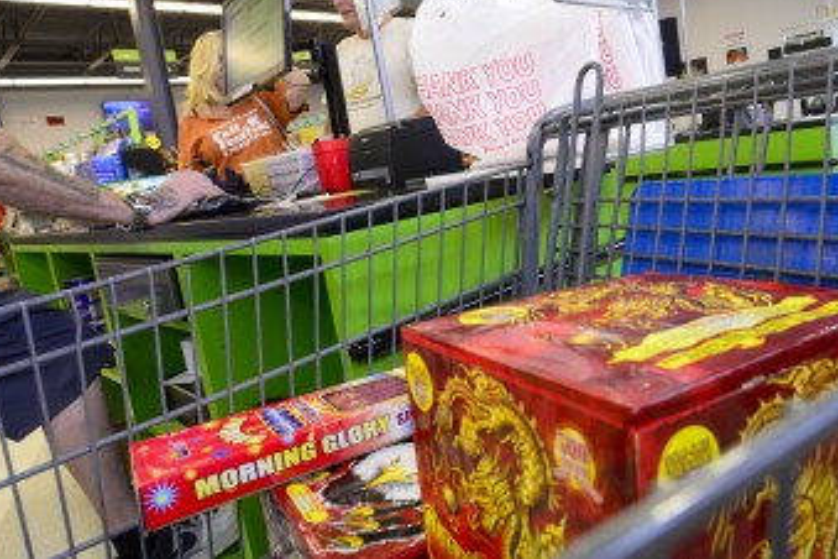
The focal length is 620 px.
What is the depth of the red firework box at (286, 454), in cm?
76.9
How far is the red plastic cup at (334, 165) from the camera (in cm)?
157.4
